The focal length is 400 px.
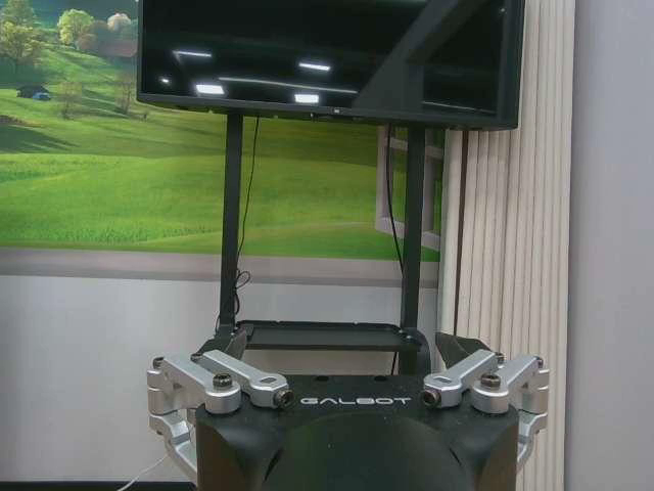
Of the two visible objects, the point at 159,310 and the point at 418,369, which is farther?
the point at 159,310

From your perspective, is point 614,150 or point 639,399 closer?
point 639,399

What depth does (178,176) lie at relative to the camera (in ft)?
3.977

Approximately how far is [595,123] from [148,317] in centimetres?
140.3

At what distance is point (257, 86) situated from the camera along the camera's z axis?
97.0 cm

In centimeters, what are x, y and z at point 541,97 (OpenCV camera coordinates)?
(62.5, -42.7, 112.6)

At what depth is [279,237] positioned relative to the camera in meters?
1.235

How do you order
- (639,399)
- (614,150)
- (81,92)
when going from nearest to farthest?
(639,399)
(614,150)
(81,92)

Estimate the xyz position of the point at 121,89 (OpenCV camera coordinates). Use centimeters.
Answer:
(-60.1, -47.7, 119.6)

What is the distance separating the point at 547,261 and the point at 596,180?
25.2 centimetres

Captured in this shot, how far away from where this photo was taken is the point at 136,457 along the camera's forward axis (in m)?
1.229

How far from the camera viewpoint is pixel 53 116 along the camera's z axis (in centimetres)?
118.7

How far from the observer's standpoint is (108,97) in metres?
1.195

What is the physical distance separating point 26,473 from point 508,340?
4.892 feet

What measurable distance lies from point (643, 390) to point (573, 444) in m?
0.314

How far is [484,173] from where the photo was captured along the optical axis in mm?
1125

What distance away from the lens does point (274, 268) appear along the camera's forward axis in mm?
1238

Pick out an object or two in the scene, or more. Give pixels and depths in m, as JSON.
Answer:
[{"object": "television stand", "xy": [322, 333], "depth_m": 1.056}]
